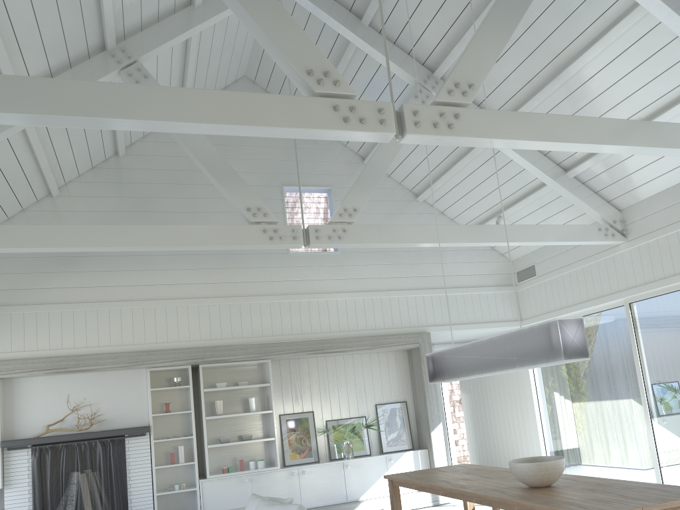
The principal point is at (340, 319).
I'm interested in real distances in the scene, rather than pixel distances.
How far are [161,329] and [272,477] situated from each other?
94.4 inches

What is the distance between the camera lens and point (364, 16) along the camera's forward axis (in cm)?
635

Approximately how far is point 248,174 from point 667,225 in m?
5.30

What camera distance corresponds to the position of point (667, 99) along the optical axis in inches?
219

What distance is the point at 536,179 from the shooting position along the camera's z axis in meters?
7.38

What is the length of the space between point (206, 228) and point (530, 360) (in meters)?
3.19

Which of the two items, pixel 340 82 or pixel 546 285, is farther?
pixel 546 285

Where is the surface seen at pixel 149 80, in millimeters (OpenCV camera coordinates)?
(-1822, -2291, 5606)

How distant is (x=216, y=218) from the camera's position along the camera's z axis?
793 cm

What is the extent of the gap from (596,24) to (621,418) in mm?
4626

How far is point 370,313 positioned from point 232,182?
3.32 m

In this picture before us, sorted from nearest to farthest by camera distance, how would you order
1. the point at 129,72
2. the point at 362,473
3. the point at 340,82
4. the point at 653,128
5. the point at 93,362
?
the point at 340,82, the point at 653,128, the point at 129,72, the point at 93,362, the point at 362,473

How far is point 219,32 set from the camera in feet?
22.6

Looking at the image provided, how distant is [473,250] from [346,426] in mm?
3353

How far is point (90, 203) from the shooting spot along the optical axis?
7460mm

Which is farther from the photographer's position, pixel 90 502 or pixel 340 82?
pixel 90 502

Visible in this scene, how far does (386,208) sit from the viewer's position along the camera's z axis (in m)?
8.76

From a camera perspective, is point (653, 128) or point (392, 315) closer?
point (653, 128)

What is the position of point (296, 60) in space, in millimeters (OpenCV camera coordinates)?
(-260, -1548, 3498)

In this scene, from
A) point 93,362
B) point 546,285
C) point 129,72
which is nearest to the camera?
point 129,72

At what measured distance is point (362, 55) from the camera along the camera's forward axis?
6.98 m

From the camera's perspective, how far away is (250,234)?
5.64m

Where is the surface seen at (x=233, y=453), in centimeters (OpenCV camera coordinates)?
(-144, 181, 793)
